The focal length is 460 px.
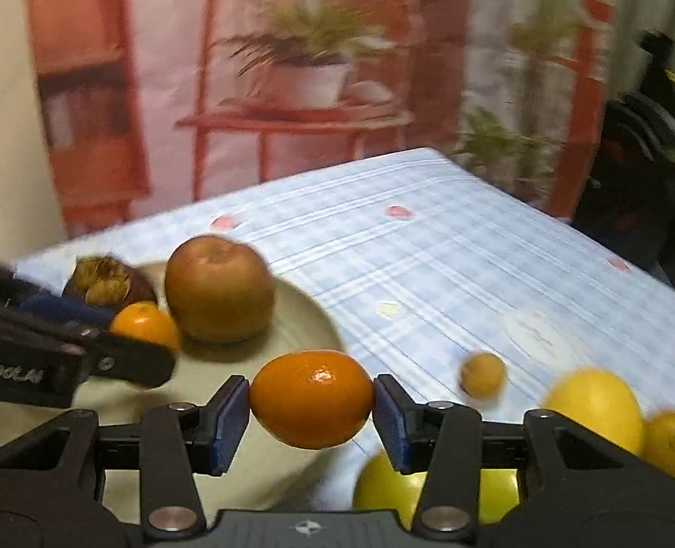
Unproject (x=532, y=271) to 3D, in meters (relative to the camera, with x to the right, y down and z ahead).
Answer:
(0.163, -0.002, 0.362)

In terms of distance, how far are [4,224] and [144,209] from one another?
643mm

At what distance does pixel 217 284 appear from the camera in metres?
0.237

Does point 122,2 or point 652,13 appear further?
point 652,13

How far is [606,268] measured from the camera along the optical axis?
1.233 ft

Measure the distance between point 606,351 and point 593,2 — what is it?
0.927 meters

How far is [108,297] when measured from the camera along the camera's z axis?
0.219 m

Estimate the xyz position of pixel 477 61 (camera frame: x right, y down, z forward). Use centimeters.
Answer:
(29.1, -43.2, 84.8)

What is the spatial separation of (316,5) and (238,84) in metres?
0.204

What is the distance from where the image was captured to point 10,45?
84.3 cm

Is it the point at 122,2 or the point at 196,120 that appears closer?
the point at 122,2

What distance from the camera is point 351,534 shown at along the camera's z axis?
0.054 meters

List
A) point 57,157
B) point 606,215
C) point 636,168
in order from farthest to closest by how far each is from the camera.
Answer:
point 606,215, point 636,168, point 57,157

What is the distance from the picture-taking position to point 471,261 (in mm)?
367

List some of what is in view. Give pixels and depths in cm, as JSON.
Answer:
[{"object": "green fruit", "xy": [386, 484], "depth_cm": 16.2}, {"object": "small orange", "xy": [672, 440], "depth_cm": 17.6}, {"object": "oval orange", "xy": [311, 399], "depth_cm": 12.5}]

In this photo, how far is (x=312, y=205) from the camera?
432 millimetres

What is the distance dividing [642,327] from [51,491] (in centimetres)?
38.1

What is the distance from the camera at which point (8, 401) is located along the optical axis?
0.302 ft
